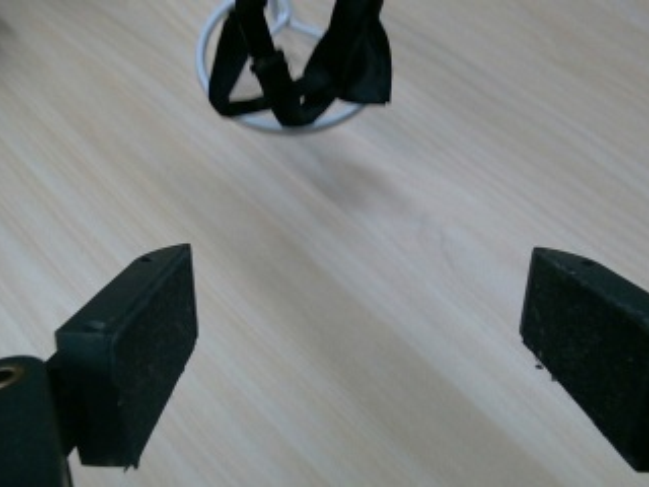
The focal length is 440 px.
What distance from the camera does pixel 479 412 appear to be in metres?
0.23

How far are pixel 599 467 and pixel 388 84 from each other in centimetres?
22.1

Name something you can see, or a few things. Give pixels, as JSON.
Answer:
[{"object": "bow tie", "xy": [345, 61]}]

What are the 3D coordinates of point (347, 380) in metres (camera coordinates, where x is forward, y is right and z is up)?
(0.240, 0.013, -0.075)

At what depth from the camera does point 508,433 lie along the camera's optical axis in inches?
9.10

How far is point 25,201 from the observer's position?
0.906 ft

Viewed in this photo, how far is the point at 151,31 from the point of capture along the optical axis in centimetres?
32.2

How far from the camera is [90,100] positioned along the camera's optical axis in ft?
0.99

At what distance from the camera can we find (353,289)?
0.26 meters

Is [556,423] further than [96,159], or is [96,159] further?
[96,159]

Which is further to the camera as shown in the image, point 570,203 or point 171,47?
point 171,47

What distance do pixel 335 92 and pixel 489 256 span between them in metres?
0.13

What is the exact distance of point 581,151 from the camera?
0.932 ft

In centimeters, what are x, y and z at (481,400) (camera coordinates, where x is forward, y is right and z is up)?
(23.6, 8.4, -8.4)

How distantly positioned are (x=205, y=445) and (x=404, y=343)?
0.390 feet

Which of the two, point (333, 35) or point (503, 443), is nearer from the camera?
point (333, 35)

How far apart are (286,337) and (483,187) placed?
0.15 m

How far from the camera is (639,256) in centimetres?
26.2
